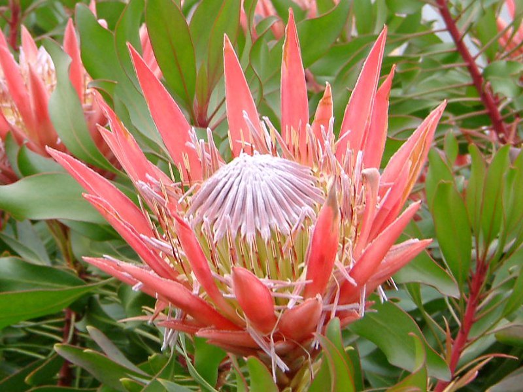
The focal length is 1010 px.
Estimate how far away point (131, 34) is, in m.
0.526
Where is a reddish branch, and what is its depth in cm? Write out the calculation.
Position in the image: (65, 340)
Endpoints: (65, 386), (70, 309)
Apparent span = √((70 - 65)² + (386 - 309)²) = 77 px
Actual span ≈ 4.6 cm
Depth = focal length · actual span / apparent span = 1010 · 4.6 / 77 = 60.3 cm
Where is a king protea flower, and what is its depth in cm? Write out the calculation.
Position in the image: (262, 212)
Endpoints: (89, 261), (422, 163)
Apparent span = √((422 - 89)² + (261 - 163)²) = 347 px
Actual span ≈ 15.7 cm
Depth = focal length · actual span / apparent span = 1010 · 15.7 / 347 = 45.7 cm
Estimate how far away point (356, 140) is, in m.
0.470
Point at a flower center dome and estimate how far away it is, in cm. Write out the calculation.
Position in the image: (255, 196)
Endpoints: (187, 211), (318, 187)
Apparent span = √((318 - 187)² + (211 - 187)²) = 133 px
Actual span ≈ 6.1 cm
Depth = focal length · actual span / apparent span = 1010 · 6.1 / 133 = 46.3 cm
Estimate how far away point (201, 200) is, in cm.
46.9
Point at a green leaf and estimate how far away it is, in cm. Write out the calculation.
Position in the image: (112, 72)
Endpoints: (76, 8), (158, 144)
Apparent span = √((158 - 76)² + (144 - 8)²) = 159 px
Actual span ≈ 8.4 cm
Depth = focal length · actual span / apparent span = 1010 · 8.4 / 159 = 53.4 cm
